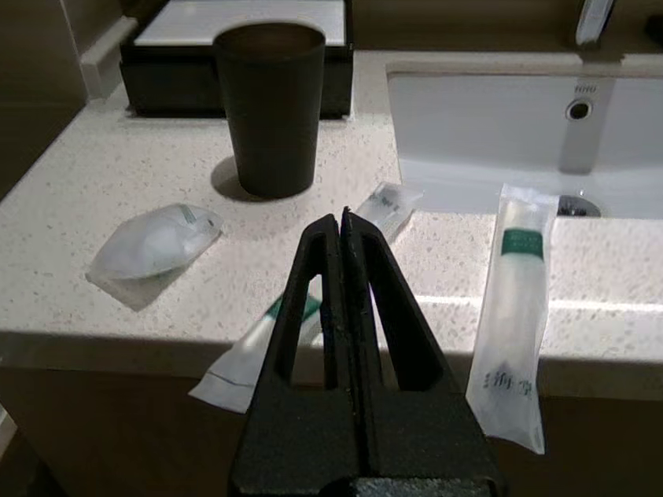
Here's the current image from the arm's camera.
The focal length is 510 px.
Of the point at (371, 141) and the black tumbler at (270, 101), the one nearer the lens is the black tumbler at (270, 101).
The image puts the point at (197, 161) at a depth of 43 centimetres.
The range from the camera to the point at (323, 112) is 48 centimetres.
